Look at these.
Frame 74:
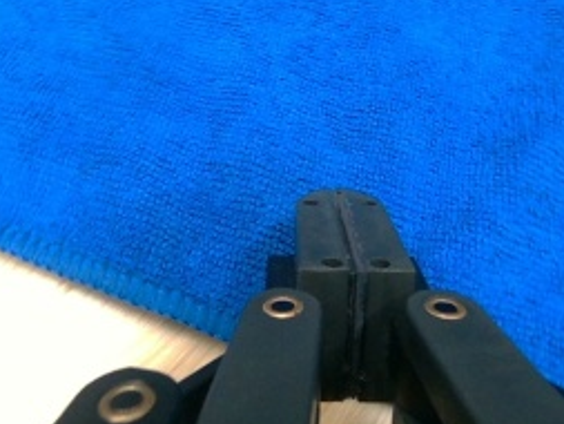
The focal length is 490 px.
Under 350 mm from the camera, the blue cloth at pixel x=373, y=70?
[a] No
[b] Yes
[b]

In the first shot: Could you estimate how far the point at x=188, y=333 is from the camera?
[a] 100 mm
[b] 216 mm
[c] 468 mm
[a]

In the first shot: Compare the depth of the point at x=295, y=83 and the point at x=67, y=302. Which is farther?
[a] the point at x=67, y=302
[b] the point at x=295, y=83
[b]

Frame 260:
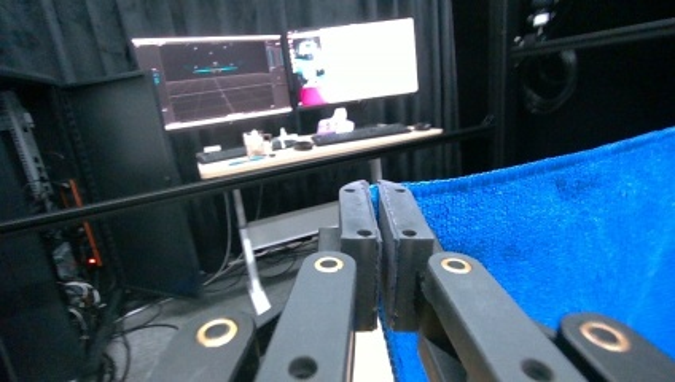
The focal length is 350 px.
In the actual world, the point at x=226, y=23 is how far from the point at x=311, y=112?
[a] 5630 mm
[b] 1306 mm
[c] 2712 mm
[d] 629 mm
[d]

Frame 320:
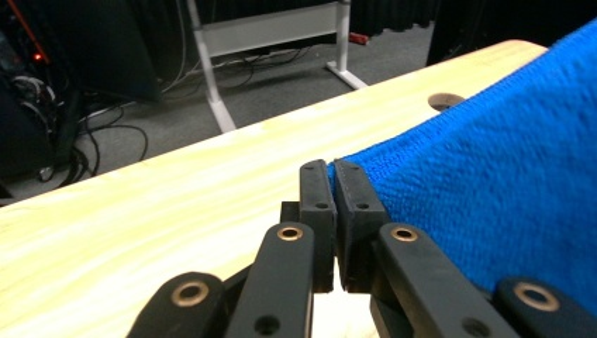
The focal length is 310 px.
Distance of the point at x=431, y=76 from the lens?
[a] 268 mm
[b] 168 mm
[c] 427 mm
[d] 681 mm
[c]

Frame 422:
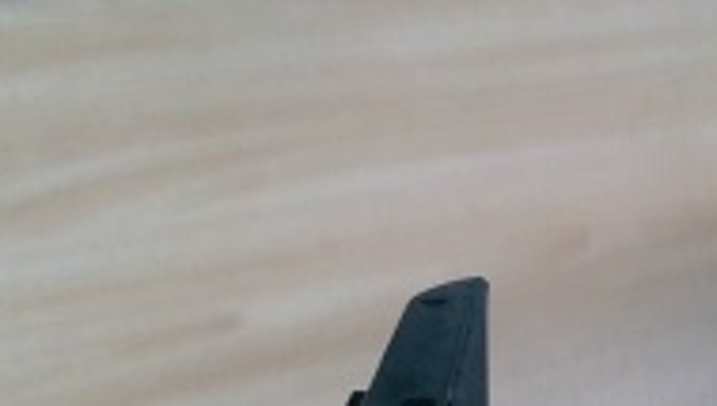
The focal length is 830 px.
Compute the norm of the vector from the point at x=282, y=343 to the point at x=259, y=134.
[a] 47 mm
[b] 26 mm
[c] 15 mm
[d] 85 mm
[d]

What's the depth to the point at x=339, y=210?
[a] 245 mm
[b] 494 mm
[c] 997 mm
[a]

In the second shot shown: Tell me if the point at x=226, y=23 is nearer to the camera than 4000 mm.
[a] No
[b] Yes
[b]

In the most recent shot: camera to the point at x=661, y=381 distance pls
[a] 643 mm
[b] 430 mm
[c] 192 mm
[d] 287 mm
[c]

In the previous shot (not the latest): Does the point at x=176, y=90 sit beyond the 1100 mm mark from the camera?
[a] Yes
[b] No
[a]

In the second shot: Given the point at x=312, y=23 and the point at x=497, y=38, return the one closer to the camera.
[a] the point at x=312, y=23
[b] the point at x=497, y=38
[b]

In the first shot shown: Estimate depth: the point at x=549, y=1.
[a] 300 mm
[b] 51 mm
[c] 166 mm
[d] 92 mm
[c]

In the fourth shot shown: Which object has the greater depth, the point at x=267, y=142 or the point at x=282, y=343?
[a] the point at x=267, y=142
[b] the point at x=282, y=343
[a]

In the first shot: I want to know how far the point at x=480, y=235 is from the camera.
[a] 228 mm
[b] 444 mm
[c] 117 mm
[c]

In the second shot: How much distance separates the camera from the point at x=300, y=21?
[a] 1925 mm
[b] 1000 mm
[a]

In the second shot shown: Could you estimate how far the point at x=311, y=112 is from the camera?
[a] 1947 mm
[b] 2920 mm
[a]

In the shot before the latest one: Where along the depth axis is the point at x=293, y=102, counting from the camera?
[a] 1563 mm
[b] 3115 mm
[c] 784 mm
[a]

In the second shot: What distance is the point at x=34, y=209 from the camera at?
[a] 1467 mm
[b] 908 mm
[a]

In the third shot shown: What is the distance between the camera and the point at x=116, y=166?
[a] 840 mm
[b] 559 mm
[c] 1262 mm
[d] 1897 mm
[c]

